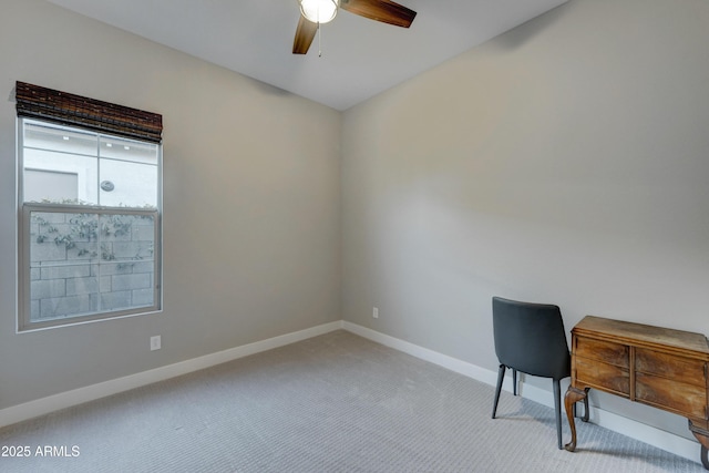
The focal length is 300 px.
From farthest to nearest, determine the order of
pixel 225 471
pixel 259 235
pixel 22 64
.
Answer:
pixel 259 235 → pixel 22 64 → pixel 225 471

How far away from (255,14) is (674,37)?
2.65 meters

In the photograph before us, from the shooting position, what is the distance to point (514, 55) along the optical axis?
2385mm

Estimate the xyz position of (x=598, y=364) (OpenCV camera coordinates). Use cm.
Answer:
(136, 72, 169)

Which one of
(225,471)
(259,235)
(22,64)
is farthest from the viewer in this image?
(259,235)

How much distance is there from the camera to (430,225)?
9.83 feet

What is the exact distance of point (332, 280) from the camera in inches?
154

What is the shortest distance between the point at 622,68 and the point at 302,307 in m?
3.43

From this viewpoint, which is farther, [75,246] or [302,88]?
[302,88]

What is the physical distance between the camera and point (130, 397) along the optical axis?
7.59 ft

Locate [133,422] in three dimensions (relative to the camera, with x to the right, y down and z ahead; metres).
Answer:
(-1.46, 1.23, 2.01)

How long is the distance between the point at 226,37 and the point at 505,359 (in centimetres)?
322

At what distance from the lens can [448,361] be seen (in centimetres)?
284

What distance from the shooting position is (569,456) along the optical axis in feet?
5.69

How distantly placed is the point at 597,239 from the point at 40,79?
3.92 meters

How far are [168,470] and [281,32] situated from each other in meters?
3.00

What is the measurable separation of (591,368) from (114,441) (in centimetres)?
283

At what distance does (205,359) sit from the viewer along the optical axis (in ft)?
9.31

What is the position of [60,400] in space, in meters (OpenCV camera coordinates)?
(-2.08, 1.16, 2.14)

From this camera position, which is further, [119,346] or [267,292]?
[267,292]

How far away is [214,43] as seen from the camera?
254 cm

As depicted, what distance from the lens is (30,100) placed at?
201 centimetres
